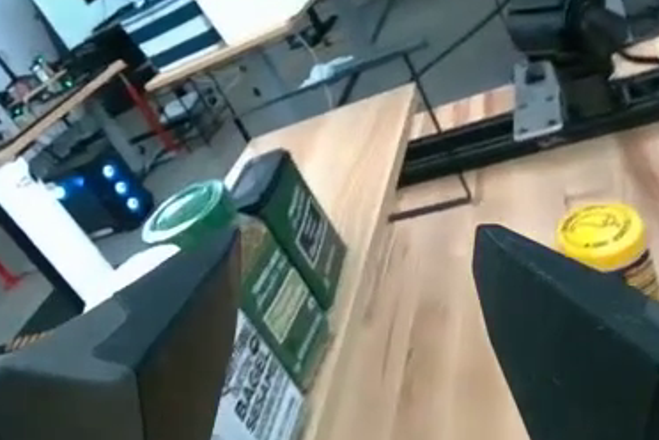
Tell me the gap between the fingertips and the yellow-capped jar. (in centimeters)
26.4

